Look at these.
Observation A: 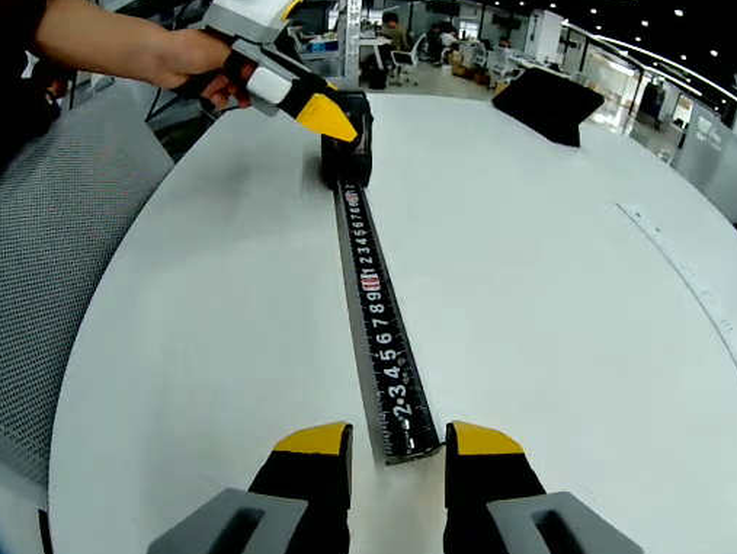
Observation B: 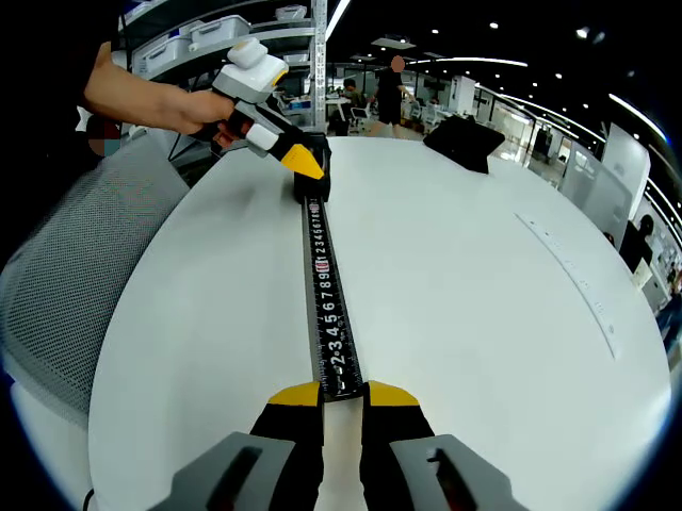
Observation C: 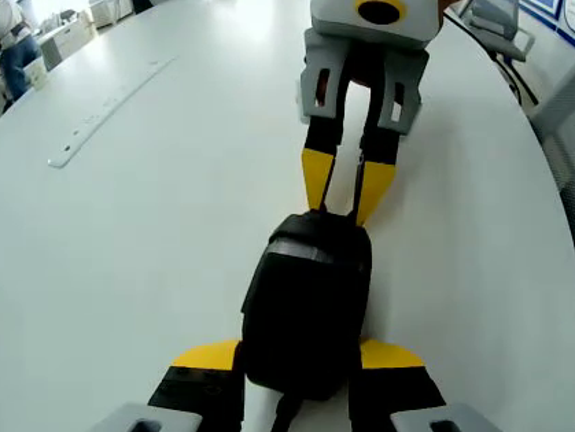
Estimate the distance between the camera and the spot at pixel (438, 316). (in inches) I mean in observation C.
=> 6.5
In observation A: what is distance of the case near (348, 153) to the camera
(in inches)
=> 10.2
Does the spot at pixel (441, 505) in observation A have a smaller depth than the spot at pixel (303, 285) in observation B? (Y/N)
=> Y
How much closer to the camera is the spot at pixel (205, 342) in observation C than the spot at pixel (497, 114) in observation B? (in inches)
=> 127.1
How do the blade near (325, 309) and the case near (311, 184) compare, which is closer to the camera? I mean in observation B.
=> blade
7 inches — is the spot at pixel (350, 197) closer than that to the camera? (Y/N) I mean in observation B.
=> N
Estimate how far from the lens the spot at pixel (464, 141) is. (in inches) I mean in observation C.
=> 10.3
